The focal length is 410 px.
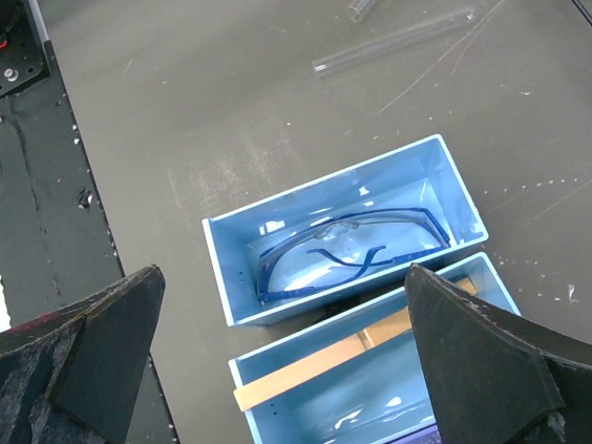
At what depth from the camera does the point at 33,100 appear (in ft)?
1.440

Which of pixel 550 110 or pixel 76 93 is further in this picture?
pixel 76 93

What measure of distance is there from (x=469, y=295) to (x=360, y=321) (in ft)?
0.560

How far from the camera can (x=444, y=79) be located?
0.352 meters

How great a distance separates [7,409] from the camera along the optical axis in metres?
0.068

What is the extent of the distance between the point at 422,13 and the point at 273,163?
194mm

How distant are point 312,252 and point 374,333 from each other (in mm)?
92

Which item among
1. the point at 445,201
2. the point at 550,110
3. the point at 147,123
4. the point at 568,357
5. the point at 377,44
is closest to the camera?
the point at 568,357

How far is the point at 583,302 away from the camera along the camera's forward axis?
0.287 meters

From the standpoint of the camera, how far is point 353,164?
0.349 metres

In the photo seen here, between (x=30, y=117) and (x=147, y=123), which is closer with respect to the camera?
(x=147, y=123)

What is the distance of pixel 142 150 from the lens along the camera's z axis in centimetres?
39.6

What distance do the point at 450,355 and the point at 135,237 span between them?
1.062 ft

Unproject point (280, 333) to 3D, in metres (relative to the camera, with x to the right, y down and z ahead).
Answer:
(-0.012, 0.088, 0.324)

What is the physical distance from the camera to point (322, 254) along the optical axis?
0.329 m

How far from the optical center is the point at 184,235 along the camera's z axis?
0.364 metres

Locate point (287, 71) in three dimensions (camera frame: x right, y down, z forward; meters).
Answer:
(-0.008, -0.141, 0.386)

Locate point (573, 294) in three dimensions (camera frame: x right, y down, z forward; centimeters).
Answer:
(19.7, 5.1, 28.9)

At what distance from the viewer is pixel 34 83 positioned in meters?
0.444

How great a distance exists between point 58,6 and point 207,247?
0.360 metres

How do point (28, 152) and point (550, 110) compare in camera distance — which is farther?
point (28, 152)

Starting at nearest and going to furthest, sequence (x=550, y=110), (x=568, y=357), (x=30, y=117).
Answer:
(x=568, y=357), (x=550, y=110), (x=30, y=117)

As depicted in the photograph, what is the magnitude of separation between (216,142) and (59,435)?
32.2 centimetres
